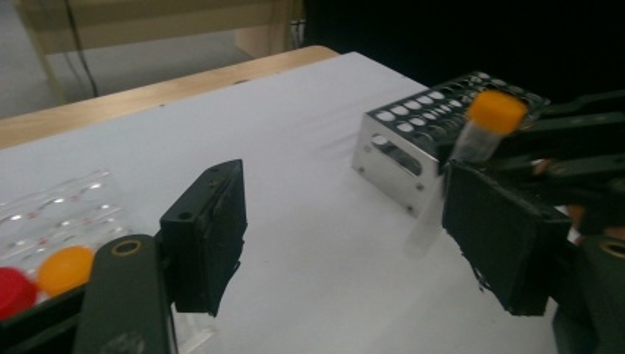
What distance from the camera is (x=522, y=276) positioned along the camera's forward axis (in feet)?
0.229

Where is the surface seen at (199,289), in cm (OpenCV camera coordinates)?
(-2.5, 2.5, 7.1)

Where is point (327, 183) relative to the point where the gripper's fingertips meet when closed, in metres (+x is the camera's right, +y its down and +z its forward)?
(0.007, 0.005, 0.244)

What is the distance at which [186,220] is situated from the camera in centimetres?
6.7

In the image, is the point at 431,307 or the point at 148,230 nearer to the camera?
the point at 431,307

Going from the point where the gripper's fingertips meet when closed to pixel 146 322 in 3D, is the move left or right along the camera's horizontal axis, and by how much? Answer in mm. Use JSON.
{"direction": "left", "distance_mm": 35}

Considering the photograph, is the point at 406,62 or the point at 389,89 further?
the point at 406,62

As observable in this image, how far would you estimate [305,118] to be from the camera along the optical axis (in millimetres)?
449

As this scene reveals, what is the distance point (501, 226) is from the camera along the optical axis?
0.076 m

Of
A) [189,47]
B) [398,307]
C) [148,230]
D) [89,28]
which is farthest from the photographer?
[189,47]

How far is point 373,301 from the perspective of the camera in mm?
259

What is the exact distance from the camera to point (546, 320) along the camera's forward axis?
260mm

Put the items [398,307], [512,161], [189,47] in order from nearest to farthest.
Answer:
[512,161] < [398,307] < [189,47]

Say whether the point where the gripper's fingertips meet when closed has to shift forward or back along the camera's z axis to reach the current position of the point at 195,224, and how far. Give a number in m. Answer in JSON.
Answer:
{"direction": "back", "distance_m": 0.044}

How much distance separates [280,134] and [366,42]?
982 mm

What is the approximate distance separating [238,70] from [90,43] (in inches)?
42.52

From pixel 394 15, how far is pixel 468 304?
1.073m

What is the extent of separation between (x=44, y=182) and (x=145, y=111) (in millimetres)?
147

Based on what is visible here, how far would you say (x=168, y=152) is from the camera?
364 mm

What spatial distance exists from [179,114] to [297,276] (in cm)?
28.0

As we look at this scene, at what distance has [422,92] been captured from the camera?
0.383m

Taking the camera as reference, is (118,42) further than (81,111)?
Yes

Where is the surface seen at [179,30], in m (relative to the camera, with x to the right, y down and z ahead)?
(-0.612, -0.675, 1.461)

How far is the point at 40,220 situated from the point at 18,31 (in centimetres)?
281.0

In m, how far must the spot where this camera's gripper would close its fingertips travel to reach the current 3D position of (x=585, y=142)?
0.132

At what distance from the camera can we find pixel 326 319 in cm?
24.5

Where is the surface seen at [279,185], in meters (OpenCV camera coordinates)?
(-0.036, 0.008, 0.347)
